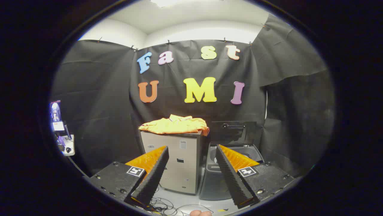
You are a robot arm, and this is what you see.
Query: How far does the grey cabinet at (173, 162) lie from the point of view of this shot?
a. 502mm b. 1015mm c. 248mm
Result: a
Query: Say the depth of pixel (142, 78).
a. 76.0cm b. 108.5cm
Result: b
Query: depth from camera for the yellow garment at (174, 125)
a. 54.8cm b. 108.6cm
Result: a
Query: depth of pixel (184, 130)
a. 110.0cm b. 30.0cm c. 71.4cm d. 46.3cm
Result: d
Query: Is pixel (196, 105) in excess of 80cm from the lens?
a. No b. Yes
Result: b
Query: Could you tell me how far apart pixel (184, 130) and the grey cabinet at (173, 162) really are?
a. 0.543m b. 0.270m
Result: b
